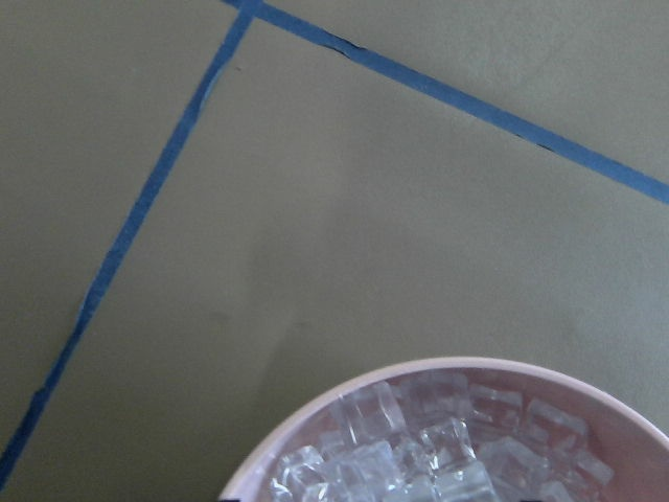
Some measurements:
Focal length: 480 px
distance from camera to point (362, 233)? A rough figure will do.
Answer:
It's about 28 centimetres away.
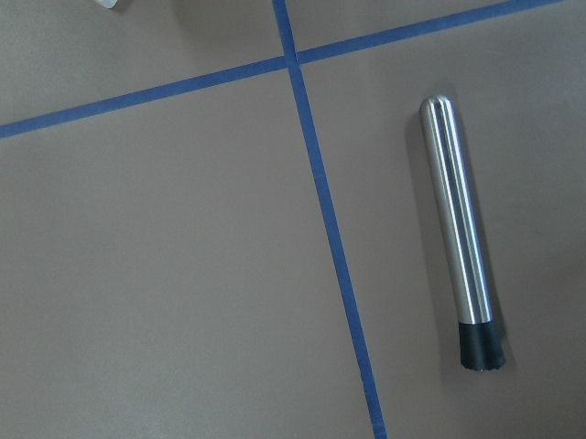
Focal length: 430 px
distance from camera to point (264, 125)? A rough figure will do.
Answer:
It's about 34 centimetres away.
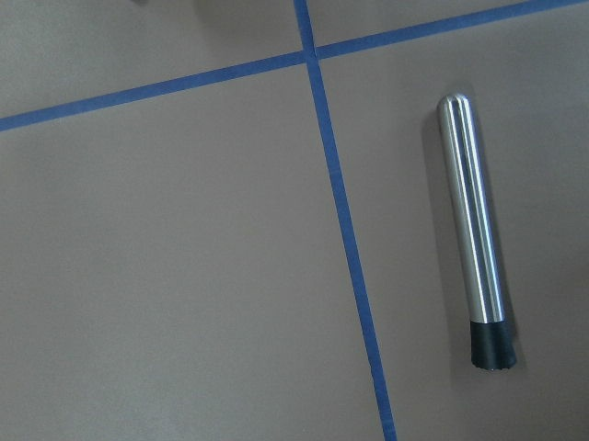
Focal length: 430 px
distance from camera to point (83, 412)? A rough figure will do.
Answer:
It's about 35 centimetres away.
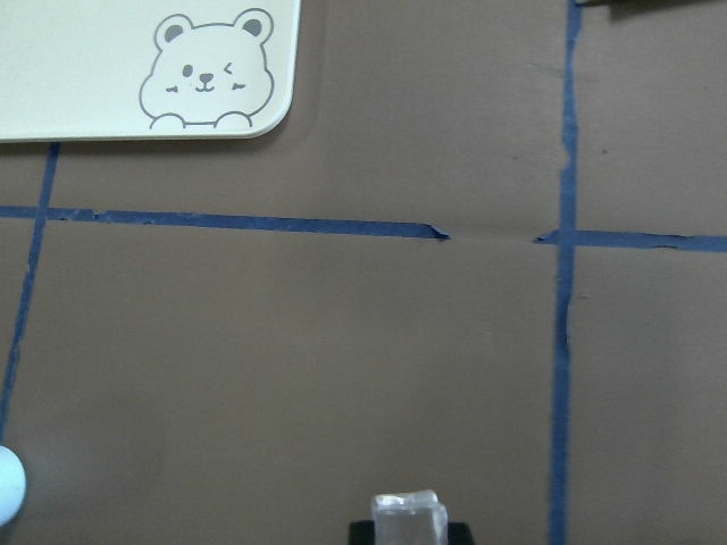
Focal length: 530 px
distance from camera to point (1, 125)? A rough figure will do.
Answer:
It's about 44 centimetres away.
